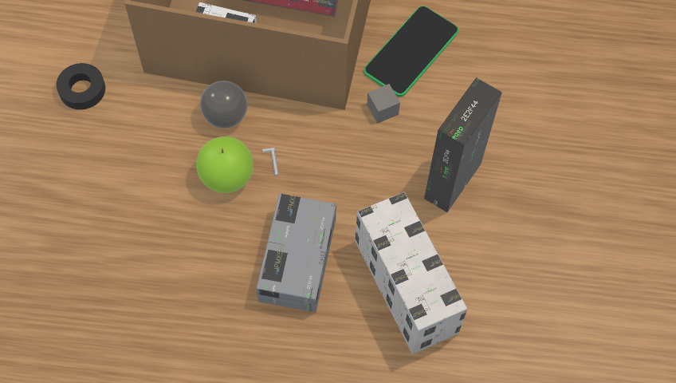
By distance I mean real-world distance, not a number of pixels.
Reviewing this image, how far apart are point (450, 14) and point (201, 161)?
1.501ft

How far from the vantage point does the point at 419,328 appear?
1.294 meters

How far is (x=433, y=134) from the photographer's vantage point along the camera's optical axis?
1524 millimetres

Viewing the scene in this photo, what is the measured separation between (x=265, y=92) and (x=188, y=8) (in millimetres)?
192

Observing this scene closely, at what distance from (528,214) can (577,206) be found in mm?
70

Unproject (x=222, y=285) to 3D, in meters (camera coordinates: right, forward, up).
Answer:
(-0.153, 1.420, -0.124)

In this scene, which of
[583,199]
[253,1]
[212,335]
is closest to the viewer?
[212,335]

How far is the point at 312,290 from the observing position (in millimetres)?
1365

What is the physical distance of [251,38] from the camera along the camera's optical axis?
4.666 ft

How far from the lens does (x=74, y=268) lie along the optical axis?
1428 millimetres

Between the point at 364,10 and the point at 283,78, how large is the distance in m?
0.165

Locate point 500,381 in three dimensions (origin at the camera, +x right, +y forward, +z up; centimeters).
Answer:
(20.8, 136.9, -24.2)

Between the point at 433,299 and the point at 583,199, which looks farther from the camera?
the point at 583,199

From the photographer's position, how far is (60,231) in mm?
1450

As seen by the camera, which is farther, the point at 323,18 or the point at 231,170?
the point at 323,18

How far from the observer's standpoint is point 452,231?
1459 mm

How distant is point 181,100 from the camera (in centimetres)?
154.3

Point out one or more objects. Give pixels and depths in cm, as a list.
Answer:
- phone (411, 50): 157.5 cm
- box (409, 273): 132.5 cm
